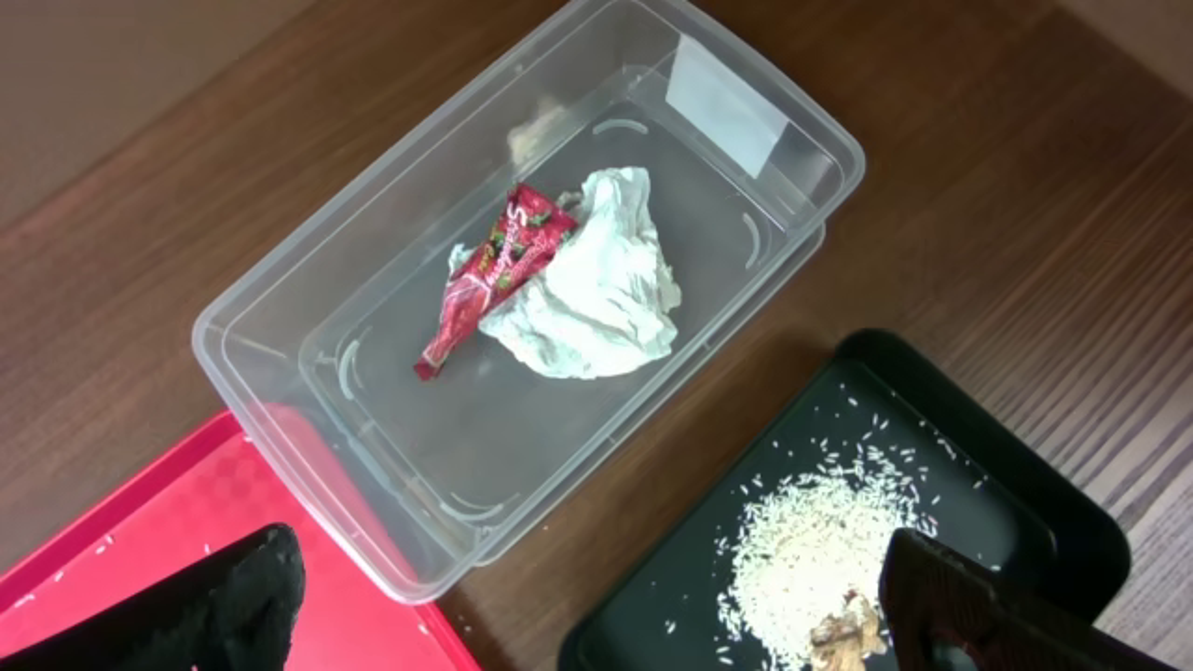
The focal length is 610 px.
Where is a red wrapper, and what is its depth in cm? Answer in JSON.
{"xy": [532, 226], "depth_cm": 37.9}
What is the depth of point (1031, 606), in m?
0.067
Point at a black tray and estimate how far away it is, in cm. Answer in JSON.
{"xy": [1026, 524], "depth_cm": 36.1}
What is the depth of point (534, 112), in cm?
38.6
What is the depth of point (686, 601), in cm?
35.5
